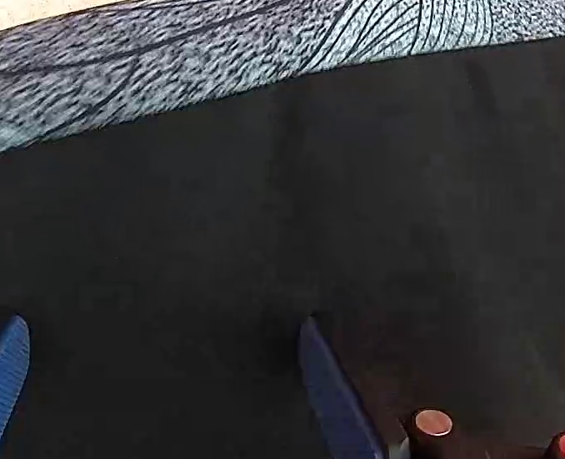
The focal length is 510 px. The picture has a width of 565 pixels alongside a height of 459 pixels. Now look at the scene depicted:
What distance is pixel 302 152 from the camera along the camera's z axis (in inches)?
5.60

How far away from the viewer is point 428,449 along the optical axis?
0.261 feet

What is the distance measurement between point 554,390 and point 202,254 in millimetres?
119

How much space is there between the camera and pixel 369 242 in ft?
0.460

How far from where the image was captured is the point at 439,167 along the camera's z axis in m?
0.153

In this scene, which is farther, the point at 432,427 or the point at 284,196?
the point at 284,196

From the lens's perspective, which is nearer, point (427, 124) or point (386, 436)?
point (386, 436)

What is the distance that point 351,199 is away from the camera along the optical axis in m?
0.142

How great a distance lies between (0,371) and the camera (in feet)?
0.299

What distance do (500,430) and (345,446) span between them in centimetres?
6.9

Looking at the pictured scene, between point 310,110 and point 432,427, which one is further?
point 310,110

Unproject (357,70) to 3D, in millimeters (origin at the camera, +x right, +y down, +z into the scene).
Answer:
(25, -48, 154)

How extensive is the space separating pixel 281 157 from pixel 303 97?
0.021 metres

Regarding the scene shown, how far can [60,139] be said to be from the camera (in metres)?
0.127

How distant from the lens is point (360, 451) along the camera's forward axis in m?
0.085

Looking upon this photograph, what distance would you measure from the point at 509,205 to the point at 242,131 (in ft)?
0.296

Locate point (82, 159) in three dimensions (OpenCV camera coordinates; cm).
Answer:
(-5.2, -1.8, 12.7)
